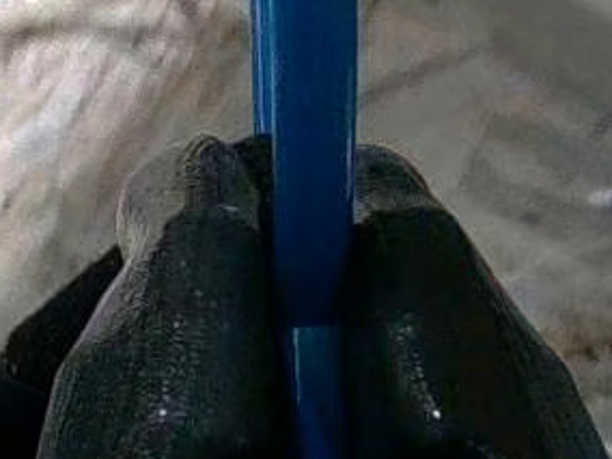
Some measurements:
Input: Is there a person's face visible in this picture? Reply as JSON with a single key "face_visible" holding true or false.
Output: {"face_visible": false}
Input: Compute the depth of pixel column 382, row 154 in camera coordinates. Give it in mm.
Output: 88 mm
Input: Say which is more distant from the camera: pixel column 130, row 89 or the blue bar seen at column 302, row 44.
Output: pixel column 130, row 89
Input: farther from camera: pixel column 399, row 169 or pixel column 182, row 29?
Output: pixel column 182, row 29
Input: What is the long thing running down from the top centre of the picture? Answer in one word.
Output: Bar
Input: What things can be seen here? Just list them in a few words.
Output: Two dark gripper fingers, a blue bar, a pale mottled surface
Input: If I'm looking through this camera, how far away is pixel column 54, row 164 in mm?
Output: 956 mm
